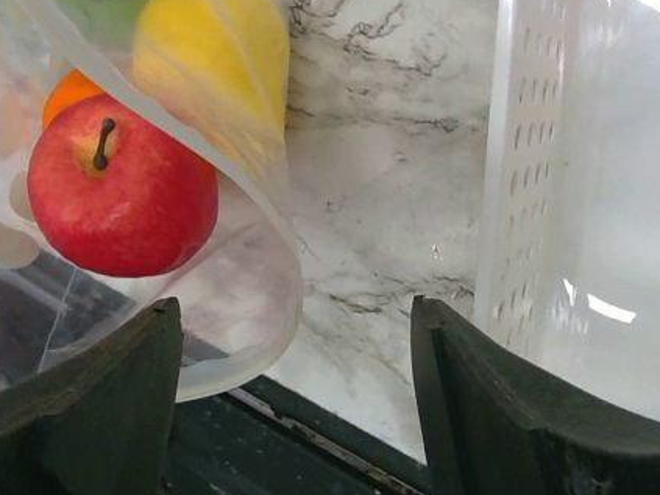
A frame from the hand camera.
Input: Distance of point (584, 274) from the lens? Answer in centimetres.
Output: Around 26.2 cm.
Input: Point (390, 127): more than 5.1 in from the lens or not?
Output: Yes
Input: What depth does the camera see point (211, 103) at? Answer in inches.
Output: Maybe 9.6 in.
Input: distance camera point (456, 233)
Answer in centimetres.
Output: 28.8 cm from the camera.
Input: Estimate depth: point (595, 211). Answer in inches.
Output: Somewhere near 10.0 in.
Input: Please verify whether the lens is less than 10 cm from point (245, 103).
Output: No
